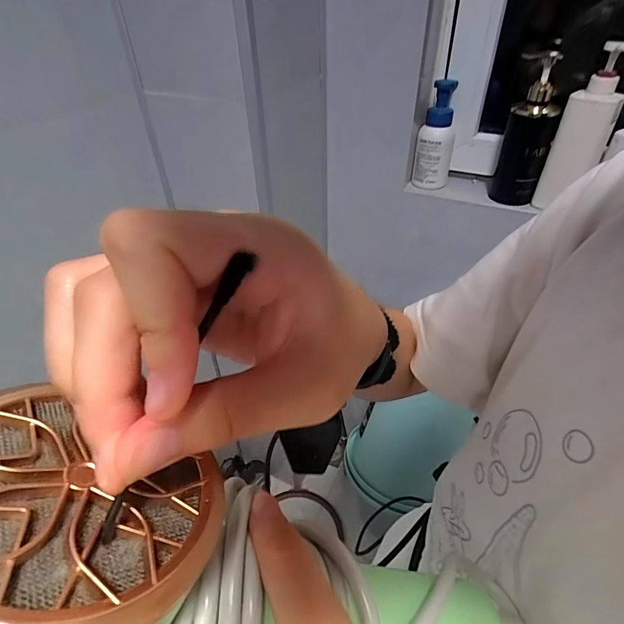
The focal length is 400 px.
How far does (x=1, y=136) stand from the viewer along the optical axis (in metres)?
0.708

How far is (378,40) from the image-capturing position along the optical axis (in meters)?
0.801

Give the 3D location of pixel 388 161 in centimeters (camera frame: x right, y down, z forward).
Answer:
(22.2, -43.4, 114.4)

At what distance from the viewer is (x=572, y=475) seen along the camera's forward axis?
0.171 metres

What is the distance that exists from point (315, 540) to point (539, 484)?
110mm

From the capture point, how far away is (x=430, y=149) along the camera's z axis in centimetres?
73.6

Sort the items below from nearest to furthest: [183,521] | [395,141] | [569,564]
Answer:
1. [183,521]
2. [569,564]
3. [395,141]

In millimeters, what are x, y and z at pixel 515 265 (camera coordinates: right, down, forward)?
(129, -29, 249)

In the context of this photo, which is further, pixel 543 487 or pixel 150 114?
pixel 150 114

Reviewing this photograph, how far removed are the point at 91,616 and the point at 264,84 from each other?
784 millimetres

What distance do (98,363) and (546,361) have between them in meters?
0.211

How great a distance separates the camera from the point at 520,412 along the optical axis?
21.1 centimetres

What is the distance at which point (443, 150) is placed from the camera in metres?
0.737

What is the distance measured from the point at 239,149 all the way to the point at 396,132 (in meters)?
0.484

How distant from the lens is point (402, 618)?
152 mm

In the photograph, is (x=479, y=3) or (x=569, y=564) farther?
(x=479, y=3)

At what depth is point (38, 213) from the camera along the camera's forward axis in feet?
2.828

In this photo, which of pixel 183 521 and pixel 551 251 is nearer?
pixel 183 521

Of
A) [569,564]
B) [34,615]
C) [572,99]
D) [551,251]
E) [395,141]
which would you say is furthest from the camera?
[395,141]

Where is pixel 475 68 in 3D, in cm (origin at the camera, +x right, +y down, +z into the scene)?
(29.0, -43.2, 70.2)

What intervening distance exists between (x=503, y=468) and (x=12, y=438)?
21.4cm

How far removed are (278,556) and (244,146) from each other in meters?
0.793

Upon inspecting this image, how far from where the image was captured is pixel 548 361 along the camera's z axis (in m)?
0.208
